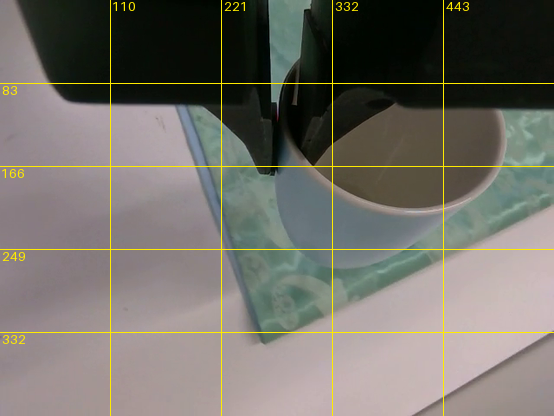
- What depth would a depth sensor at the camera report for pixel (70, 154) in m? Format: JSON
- {"answer_m": 0.292}
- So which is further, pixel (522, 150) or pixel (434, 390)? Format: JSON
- {"answer": "pixel (522, 150)"}
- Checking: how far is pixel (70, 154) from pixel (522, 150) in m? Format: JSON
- {"answer_m": 0.504}
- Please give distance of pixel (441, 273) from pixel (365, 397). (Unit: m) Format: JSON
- {"answer_m": 0.155}
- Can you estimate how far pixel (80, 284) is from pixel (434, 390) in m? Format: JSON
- {"answer_m": 0.367}
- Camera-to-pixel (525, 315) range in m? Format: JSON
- {"answer_m": 0.398}
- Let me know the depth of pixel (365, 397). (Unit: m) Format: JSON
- {"answer_m": 0.338}
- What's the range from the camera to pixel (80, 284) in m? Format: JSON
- {"answer_m": 0.285}
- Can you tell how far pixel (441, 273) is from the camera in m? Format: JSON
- {"answer_m": 0.373}
